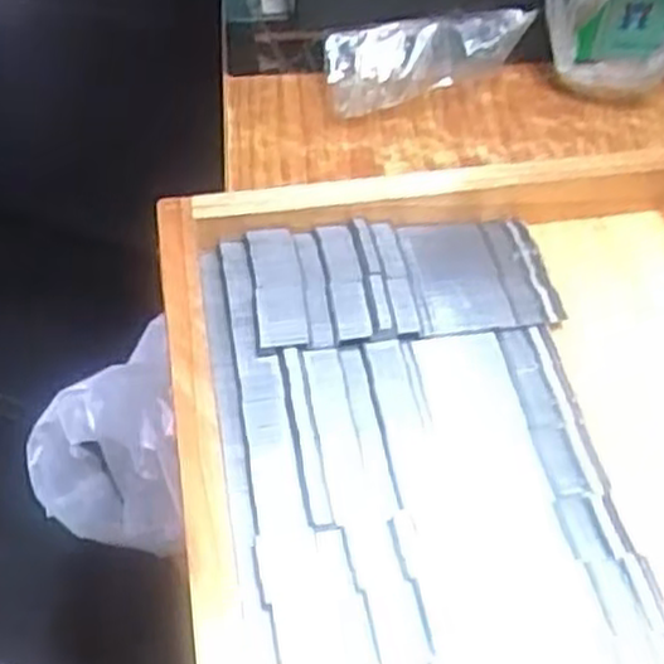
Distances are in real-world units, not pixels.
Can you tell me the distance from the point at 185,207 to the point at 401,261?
3.05 inches

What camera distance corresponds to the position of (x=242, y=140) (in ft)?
1.258

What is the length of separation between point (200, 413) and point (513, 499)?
9.2 centimetres

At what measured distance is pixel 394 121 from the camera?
393 mm

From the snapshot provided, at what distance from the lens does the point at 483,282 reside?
323mm

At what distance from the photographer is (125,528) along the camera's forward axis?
0.663m

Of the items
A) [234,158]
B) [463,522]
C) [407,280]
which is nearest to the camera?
[463,522]

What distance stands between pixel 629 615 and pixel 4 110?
0.806 m

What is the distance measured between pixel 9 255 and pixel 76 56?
0.634 ft

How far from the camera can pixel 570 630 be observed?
242 millimetres

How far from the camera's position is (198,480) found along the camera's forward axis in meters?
0.246

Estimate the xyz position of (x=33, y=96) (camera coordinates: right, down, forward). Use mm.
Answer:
(-286, -226, 870)

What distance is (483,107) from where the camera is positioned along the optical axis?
0.404 metres

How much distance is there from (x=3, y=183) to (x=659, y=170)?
75.2 cm

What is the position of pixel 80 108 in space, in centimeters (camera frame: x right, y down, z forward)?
(-23.6, -20.9, 85.5)

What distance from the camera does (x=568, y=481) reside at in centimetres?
27.4

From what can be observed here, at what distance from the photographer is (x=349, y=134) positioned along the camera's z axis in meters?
0.389

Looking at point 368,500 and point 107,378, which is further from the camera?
point 107,378

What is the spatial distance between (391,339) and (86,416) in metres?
0.370

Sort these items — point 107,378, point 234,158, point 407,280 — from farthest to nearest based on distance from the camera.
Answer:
point 107,378, point 234,158, point 407,280

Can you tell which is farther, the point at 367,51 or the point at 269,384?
the point at 367,51

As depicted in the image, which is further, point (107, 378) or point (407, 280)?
point (107, 378)

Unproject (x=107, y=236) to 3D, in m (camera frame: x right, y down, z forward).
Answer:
(-0.210, -0.090, 0.855)
